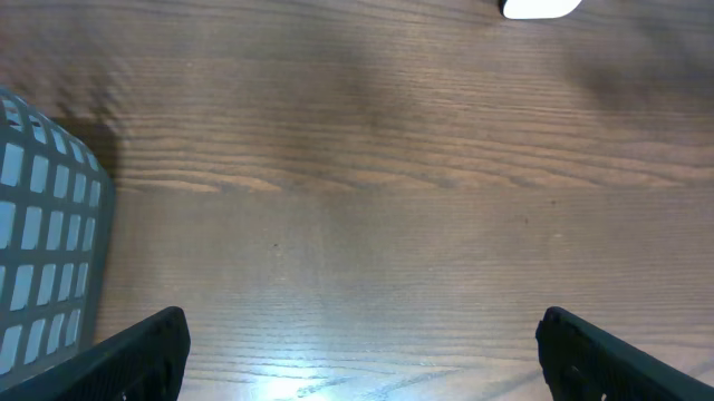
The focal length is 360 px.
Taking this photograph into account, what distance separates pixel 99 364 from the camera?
0.065 meters

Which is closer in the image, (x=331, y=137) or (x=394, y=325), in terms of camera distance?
(x=394, y=325)

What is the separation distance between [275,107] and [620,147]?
391 mm

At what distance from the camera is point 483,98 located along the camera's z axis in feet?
1.330

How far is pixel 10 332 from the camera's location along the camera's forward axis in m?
0.212

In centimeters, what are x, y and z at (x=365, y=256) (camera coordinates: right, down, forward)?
(0.5, 5.5, 36.6)

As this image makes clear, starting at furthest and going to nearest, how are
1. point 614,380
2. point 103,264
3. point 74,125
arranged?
point 74,125 → point 103,264 → point 614,380

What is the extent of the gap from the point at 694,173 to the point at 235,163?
1.683ft

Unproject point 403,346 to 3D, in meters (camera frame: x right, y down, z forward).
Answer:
(0.042, 0.142, 0.354)

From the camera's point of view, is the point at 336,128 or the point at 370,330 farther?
the point at 336,128

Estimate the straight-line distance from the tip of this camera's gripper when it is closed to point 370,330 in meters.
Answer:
0.275

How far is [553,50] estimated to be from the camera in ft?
1.390

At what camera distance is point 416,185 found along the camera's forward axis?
382 millimetres

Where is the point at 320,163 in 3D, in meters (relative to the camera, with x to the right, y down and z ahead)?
(-0.041, -0.040, 0.378)

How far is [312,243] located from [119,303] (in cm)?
18.9

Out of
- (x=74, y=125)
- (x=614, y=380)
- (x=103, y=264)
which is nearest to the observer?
(x=614, y=380)

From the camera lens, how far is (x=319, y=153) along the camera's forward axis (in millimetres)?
379

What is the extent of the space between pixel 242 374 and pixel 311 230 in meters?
0.150

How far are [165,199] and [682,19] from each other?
2.100 feet

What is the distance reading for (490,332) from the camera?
36.4cm

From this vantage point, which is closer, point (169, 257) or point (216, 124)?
point (169, 257)

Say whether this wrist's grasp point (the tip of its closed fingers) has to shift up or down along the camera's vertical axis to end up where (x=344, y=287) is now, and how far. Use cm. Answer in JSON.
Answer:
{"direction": "down", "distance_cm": 5.1}

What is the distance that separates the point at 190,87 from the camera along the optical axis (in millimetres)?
379

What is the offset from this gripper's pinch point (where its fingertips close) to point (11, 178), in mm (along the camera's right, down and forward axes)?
(-198, -47, 109)

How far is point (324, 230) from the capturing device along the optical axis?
36.6 cm

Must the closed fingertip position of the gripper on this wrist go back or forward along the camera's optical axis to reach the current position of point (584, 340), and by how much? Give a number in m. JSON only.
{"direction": "back", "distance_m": 0.019}

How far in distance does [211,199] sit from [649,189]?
0.477 meters
